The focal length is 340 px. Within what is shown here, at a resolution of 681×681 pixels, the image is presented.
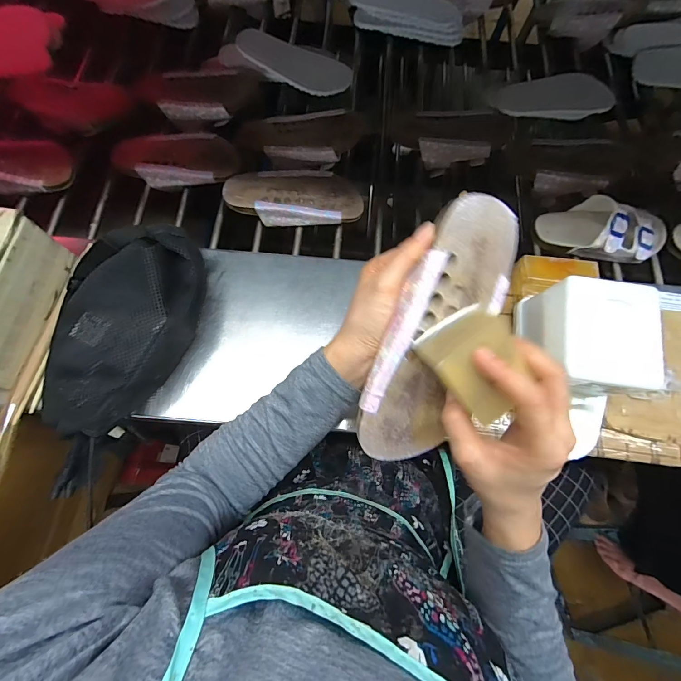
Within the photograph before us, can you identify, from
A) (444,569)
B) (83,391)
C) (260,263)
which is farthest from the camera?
(260,263)

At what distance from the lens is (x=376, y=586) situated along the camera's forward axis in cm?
21.6

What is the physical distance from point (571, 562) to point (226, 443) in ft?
4.466

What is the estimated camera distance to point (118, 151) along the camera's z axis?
0.556 metres

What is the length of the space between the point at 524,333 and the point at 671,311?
23.4cm

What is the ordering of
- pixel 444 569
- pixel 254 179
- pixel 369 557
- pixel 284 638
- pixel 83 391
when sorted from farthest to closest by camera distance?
pixel 254 179 > pixel 444 569 > pixel 83 391 > pixel 369 557 > pixel 284 638

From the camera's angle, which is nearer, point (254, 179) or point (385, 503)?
point (385, 503)

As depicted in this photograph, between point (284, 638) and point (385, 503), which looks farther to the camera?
point (385, 503)

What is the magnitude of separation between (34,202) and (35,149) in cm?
10.1

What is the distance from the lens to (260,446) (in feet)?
0.994

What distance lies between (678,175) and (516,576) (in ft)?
2.433

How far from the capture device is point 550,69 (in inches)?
27.16

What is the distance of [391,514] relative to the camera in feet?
1.282

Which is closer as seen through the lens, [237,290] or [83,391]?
[83,391]

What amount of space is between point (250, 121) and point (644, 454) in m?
0.757

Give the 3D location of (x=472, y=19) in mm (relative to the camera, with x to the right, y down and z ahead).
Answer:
(280, -680, 730)

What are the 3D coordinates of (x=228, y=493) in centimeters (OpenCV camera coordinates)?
(-10.1, 13.9, 31.2)

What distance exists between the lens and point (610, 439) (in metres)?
0.421

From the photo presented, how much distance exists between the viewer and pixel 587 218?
56.0 centimetres

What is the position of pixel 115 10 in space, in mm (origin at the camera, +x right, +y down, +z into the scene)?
(-460, -676, 705)

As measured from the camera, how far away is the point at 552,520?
0.475 metres

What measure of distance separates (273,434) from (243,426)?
0.030 meters

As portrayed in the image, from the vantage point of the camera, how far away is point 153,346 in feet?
1.186
